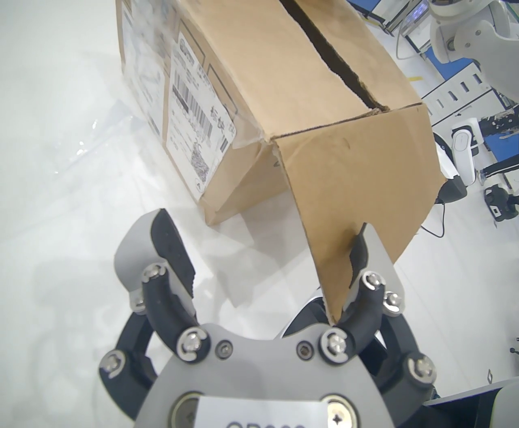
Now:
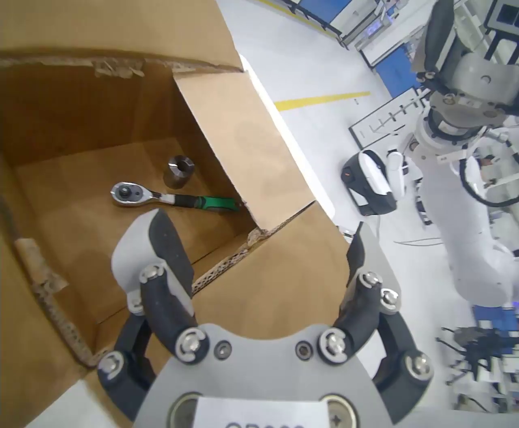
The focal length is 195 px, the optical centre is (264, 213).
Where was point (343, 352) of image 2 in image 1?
on the gripper
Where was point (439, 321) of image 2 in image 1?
[514, 331]
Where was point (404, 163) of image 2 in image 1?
[473, 143]
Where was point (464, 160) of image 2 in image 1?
out of view
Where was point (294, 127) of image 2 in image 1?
hidden
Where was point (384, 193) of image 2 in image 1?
[451, 177]
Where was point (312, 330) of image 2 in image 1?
on the gripper
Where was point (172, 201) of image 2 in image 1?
hidden
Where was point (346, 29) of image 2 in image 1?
[390, 15]
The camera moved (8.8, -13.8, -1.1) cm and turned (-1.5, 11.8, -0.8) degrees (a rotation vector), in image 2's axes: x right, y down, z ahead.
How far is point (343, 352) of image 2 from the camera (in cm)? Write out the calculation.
In image 1: it moves with the camera, so can't triangulate
Depth by eye ≈ 5.6 cm
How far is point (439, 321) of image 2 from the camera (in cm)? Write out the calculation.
In image 1: (514, 331)
Lens distortion: too large to triangulate
Depth by eye ≈ 259.3 cm
